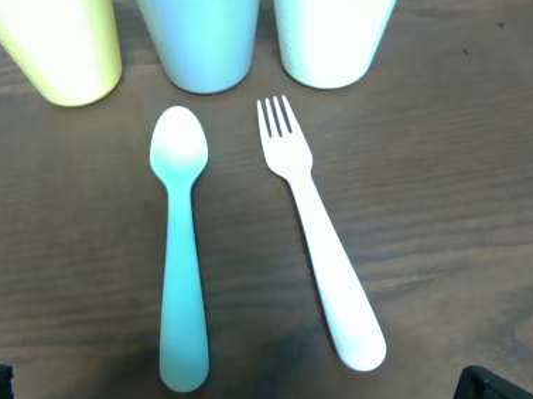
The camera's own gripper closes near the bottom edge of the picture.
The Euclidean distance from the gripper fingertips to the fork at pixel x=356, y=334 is 125 millimetres.
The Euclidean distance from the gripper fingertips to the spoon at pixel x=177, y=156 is 184 millimetres.
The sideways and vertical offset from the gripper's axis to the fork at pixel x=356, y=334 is 59 millimetres right and 60 millimetres down.
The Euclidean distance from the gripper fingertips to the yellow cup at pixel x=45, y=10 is 214 millimetres.
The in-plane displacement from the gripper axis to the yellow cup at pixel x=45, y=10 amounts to 90 millimetres left and 70 millimetres up.
